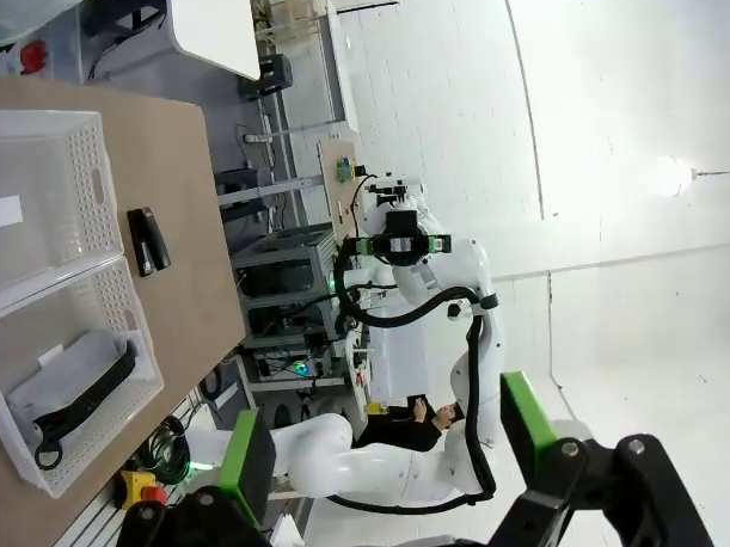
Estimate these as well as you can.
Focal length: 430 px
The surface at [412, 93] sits 398.6 centimeters from the camera.
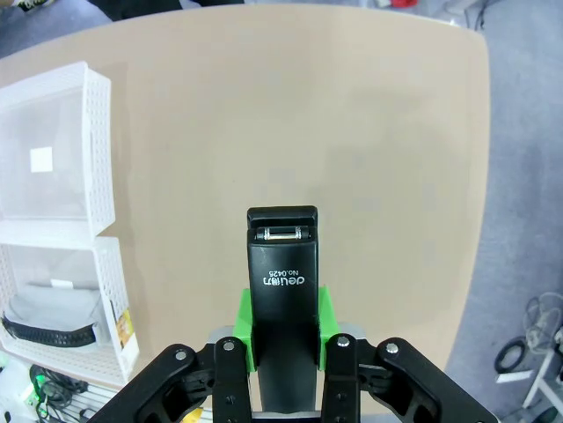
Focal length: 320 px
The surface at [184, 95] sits 35.5 centimeters from the camera.
